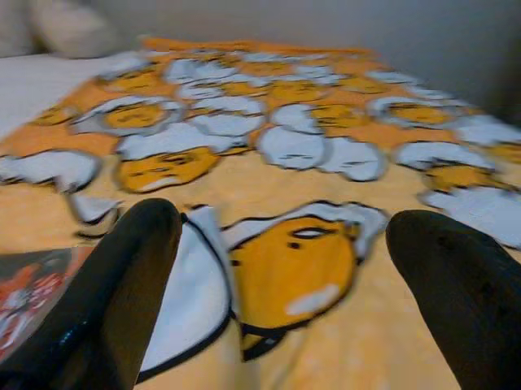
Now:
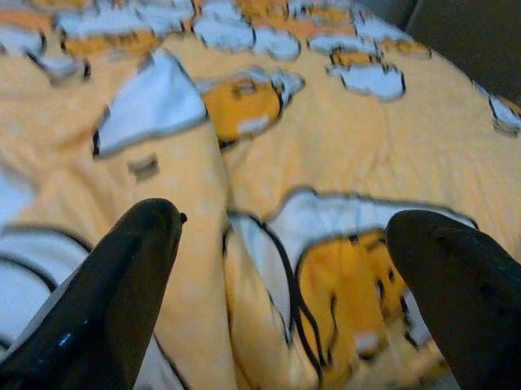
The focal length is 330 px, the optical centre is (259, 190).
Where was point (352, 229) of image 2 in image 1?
out of view
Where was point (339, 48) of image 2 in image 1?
[436, 163]
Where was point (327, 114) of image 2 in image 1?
hidden
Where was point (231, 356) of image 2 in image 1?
out of view
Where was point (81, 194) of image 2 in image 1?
out of view
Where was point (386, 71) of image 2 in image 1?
[510, 196]
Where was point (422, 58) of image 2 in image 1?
out of view
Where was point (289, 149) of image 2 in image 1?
[365, 352]
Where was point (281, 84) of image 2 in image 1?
[356, 225]
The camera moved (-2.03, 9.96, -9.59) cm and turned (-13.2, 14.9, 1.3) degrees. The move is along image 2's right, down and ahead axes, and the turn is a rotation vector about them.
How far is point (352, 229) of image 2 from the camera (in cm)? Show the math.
In image 1: out of view, so can't triangulate
Depth by eye ≈ 30.8 cm
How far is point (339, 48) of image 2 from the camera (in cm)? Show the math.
In image 1: (436, 163)
Lens distortion: small
Corrected for the turn = (436, 163) rotated by (13.2, -14.9, -1.3) degrees = (341, 87)
Parallax in y = 87 - 48 = 39 px
Pixels from centre = 87 - 190 = -103 px
Depth = (focal length * move down - pixels from centre * move ahead) / parallax = (330 * 9.96 - (-103) * (-9.59)) / 39 = (3286.8 - 987.77) / 39 = 2299.03 / 39 = 58.9 cm
